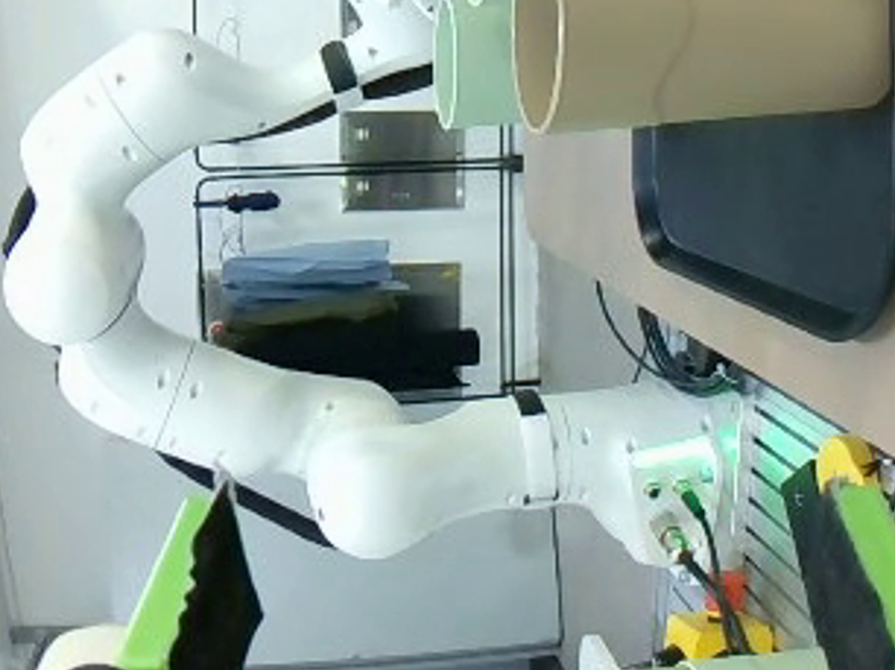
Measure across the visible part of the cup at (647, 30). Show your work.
Actual span: about 16.8 cm
Edge pixels: (513, 30), (890, 30)
Apparent span = 890 - 513 = 377 px
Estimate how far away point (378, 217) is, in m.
4.459
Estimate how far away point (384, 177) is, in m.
4.450
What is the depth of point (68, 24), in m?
4.303
